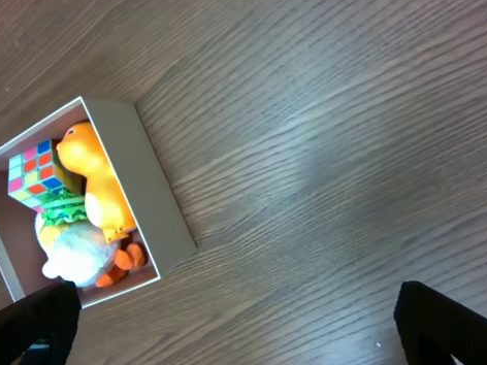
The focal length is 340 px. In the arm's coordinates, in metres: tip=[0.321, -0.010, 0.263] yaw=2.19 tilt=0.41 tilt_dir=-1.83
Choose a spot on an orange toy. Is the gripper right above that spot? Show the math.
Orange toy: at (83, 157)
Going straight down, the gripper lands at: (302, 181)
Gap right in the picture ~ -0.228 m
Gap up in the picture ~ 0.026 m
Picture right, in the arm's axes = (cos(yaw), sin(yaw)) = (cos(2.19), sin(2.19)) = (-0.580, 0.814)
Picture up, in the arm's axes = (-sin(yaw), cos(yaw)) = (-0.814, -0.580)
Move = gap right * picture right + gap up * picture up = -0.228 * (-0.580, 0.814) + 0.026 * (-0.814, -0.580) = (0.111, -0.201) m
New position = tip + move = (0.321, -0.010) + (0.111, -0.201) = (0.432, -0.211) m
Length of the move = sqrt(0.111**2 + (-0.201)**2) = 0.230 m
Lined up (within 0.02 m)? 0.230 >= 0.02, so no
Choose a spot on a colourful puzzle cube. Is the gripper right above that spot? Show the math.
Colourful puzzle cube: at (39, 177)
Going straight down, the gripper lands at: (302, 181)
Gap right in the picture ~ -0.277 m
Gap up in the picture ~ 0.003 m
Picture right, in the arm's axes = (cos(yaw), sin(yaw)) = (cos(2.19), sin(2.19)) = (-0.580, 0.814)
Picture up, in the arm's axes = (-sin(yaw), cos(yaw)) = (-0.814, -0.580)
Move = gap right * picture right + gap up * picture up = -0.277 * (-0.580, 0.814) + 0.003 * (-0.814, -0.580) = (0.158, -0.227) m
New position = tip + move = (0.321, -0.010) + (0.158, -0.227) = (0.479, -0.237) m
Length of the move = sqrt(0.158**2 + (-0.227)**2) = 0.277 m
Lined up (within 0.02 m)? 0.277 >= 0.02, so no
